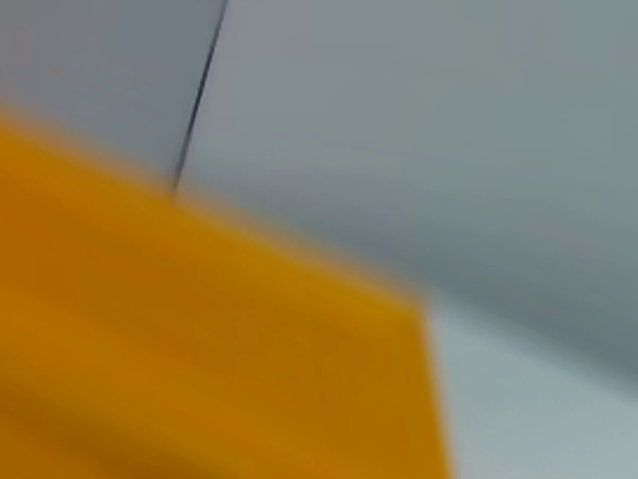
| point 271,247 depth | 48.5 cm |
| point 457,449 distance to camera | 65.3 cm |
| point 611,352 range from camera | 87.5 cm |
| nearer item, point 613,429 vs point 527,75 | point 613,429 |
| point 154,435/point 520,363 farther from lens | point 520,363 |
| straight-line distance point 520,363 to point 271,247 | 30.7 cm |
